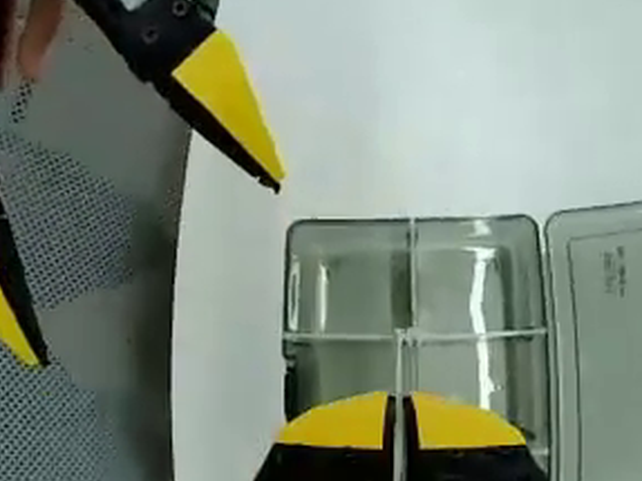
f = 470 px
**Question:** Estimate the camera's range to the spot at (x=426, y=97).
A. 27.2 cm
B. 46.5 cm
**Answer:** A

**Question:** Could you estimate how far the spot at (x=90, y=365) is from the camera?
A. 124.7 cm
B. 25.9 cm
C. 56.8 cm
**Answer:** B

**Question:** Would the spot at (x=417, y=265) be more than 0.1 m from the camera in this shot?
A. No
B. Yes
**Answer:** B

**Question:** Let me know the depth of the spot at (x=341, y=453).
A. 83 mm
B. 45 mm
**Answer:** A

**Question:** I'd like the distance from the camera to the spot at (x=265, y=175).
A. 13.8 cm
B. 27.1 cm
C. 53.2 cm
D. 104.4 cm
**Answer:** A

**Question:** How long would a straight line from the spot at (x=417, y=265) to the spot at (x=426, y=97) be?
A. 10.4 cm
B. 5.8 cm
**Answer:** A

